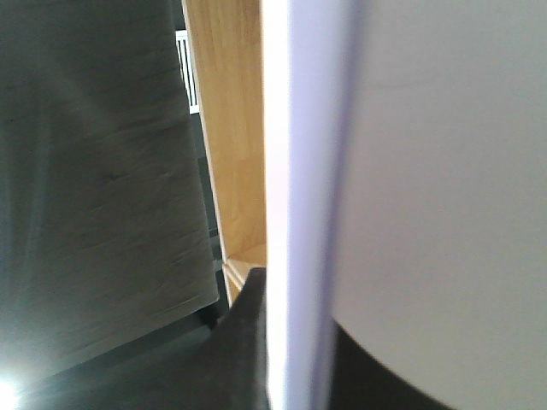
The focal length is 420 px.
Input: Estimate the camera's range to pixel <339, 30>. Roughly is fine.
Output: Around 9 cm
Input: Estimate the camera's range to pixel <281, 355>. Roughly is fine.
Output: Around 10 cm
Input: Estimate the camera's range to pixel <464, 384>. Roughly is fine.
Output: Around 20 cm
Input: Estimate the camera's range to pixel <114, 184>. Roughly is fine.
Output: Around 113 cm
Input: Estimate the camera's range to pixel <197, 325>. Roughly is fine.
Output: Around 135 cm
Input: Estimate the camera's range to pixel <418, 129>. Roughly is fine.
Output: Around 18 cm
